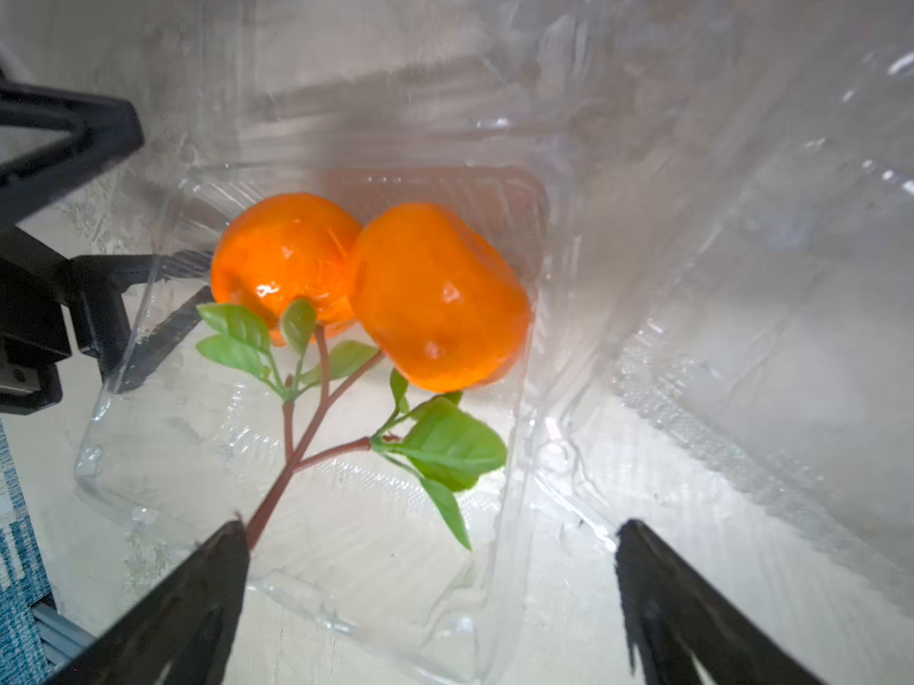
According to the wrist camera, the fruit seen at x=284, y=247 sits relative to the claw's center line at 4 centimeters up.
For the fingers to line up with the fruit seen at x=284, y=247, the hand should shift 6 centimeters left.
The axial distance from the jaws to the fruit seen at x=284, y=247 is 8 centimeters.
